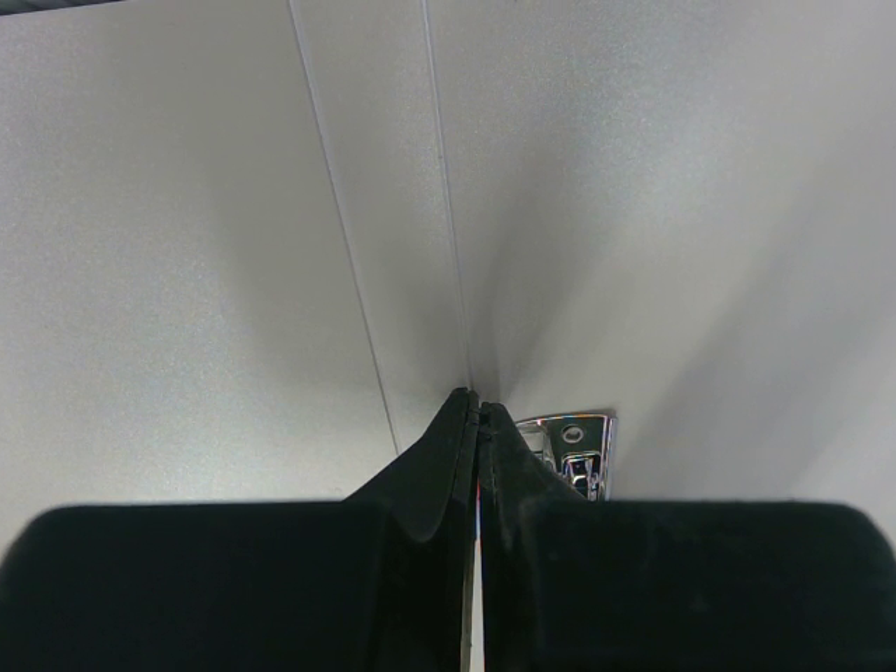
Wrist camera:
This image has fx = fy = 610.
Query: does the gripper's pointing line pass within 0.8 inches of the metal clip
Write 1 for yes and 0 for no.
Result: 0
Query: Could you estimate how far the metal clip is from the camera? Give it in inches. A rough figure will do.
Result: 6
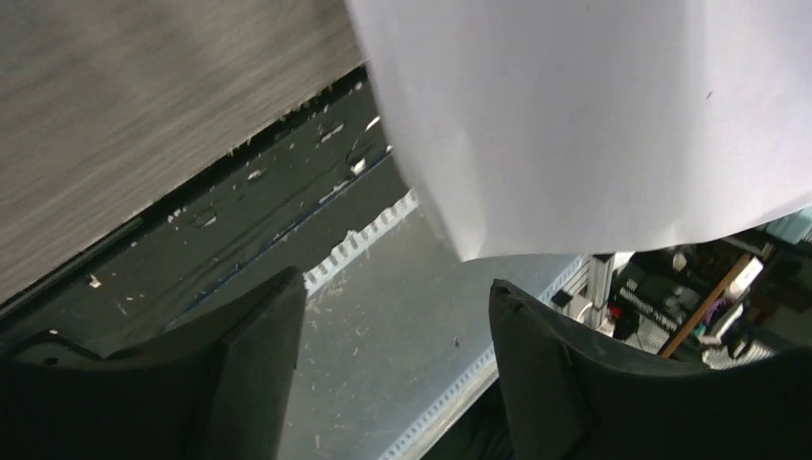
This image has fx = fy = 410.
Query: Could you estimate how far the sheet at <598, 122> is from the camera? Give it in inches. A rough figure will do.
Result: 7
